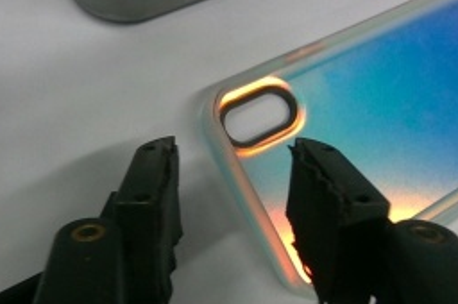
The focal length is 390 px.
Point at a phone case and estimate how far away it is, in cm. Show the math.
Location: (433, 90)
Edge pixels: (356, 27), (453, 217)
Span in pixels = sqrt((453 - 356)^2 + (217 - 27)^2) = 213 px
Physical span: about 7.8 cm
Depth = focal length * physical span / span in pixels = 390 * 7.8 / 213 = 14.3 cm
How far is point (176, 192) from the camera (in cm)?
9.7
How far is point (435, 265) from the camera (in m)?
0.060
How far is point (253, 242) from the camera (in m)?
0.125
